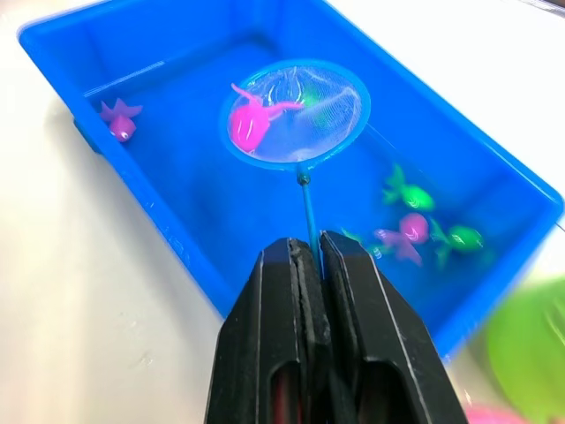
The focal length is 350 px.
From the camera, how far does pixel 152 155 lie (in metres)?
0.255

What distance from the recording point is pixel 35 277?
0.216 m

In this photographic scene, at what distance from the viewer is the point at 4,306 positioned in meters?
0.206

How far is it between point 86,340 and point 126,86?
0.193 meters

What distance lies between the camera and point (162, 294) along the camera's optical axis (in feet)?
0.719

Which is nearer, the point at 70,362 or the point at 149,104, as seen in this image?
the point at 70,362

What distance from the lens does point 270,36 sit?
310mm

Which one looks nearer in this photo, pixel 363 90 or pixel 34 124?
pixel 363 90

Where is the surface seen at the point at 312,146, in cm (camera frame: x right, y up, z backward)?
(1.4, 3.1, -16.9)

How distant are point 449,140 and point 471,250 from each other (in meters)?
0.074

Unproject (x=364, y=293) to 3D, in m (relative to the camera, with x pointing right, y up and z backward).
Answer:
(0.015, -0.016, -0.064)

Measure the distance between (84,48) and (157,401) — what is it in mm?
240

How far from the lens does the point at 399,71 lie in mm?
228

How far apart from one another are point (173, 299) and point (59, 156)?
5.51 inches

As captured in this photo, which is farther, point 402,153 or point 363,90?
point 402,153

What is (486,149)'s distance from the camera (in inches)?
8.17

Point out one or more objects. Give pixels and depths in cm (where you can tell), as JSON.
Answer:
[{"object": "pink fish", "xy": [250, 122], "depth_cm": 18.0}, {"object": "net", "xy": [297, 113]}]

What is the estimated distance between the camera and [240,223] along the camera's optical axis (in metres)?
0.233
